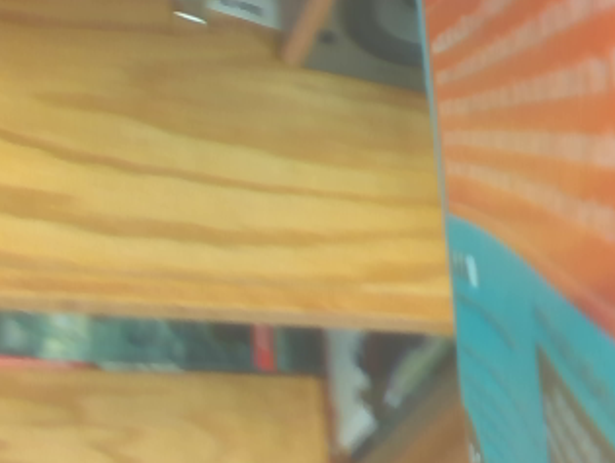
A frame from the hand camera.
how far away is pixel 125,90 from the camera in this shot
Maybe 694 mm.
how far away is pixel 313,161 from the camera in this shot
Maybe 716 mm.
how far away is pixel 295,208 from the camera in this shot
Maybe 694 mm.
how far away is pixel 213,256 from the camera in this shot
Maybe 659 mm.
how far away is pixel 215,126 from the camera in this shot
Maybe 704 mm.
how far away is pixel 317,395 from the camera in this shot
Maybe 1033 mm.
